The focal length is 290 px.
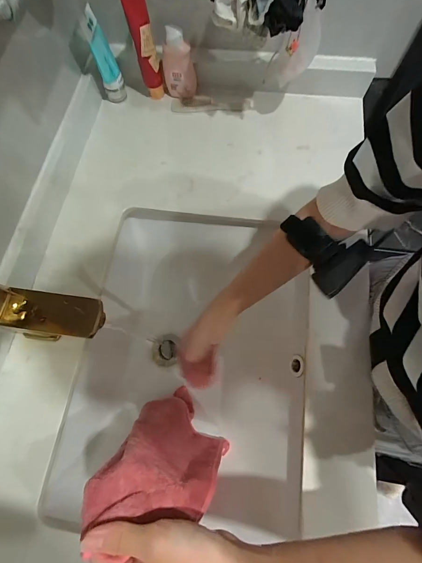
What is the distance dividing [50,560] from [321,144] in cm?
68.6

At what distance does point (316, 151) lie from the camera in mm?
482

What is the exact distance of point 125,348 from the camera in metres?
0.519

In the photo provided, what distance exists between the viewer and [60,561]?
34.8 cm

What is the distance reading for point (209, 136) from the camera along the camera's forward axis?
0.503 meters

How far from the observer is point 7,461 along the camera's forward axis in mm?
364

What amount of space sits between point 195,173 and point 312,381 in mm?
363

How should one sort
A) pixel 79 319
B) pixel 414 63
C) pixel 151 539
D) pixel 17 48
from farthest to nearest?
pixel 414 63, pixel 17 48, pixel 79 319, pixel 151 539

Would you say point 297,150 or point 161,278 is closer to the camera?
point 297,150

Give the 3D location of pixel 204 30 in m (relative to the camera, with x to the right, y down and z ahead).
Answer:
(-0.010, -0.417, 0.459)

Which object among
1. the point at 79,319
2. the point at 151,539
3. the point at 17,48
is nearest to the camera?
the point at 151,539

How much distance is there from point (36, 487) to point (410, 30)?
2.690 ft

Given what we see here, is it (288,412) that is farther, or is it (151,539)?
(288,412)

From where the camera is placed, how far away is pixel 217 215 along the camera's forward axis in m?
0.460

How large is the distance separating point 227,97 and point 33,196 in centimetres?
38.2

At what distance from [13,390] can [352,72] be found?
717mm

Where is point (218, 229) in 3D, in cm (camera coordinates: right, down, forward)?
(1.3, -9.2, 50.3)

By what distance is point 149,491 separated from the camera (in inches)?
9.81

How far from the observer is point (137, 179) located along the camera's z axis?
0.482m

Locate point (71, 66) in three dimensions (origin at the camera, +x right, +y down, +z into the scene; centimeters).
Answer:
(-22.8, -35.2, 45.4)

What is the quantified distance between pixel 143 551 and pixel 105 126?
58.2 cm

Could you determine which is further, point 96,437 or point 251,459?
point 96,437

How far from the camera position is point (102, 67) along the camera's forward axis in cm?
46.4
